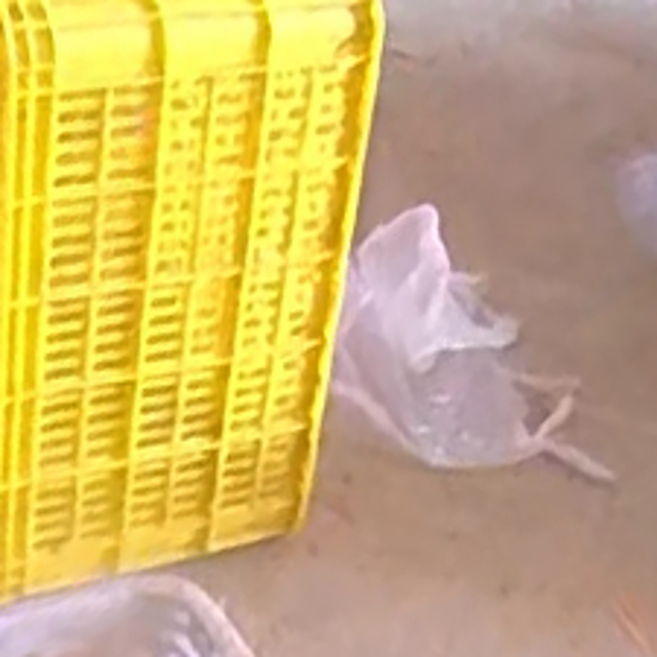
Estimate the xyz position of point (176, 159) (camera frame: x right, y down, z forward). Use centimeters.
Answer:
(-11.3, -12.6, 122.8)

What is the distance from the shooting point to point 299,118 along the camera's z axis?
4.207 ft

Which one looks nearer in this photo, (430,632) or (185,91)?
(185,91)

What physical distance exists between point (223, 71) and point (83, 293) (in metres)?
0.201

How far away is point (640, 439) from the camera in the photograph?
5.666 feet

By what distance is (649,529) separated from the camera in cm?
159.2

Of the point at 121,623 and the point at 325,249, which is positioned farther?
the point at 325,249

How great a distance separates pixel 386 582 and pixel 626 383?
47.5 cm

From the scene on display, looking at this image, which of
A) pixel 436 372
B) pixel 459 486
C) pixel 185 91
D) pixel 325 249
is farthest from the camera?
pixel 436 372

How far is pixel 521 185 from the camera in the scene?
87.15 inches

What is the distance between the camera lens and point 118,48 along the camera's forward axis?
1.151 metres

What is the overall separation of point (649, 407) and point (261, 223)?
2.059ft

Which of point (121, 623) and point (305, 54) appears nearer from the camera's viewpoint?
point (121, 623)

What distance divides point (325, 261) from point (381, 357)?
0.412 meters

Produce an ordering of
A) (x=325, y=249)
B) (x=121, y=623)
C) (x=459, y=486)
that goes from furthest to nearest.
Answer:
(x=459, y=486) > (x=325, y=249) > (x=121, y=623)

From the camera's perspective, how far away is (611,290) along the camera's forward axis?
1.973 metres

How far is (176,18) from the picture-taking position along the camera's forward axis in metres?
1.182

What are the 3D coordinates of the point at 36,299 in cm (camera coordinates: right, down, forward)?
(-22.0, -2.2, 124.2)

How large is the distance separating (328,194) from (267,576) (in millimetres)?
351

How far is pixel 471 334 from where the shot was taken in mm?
1830

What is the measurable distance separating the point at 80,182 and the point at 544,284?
2.908ft

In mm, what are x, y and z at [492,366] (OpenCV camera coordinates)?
(174, 41, 1803)

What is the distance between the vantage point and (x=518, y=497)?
1.590m
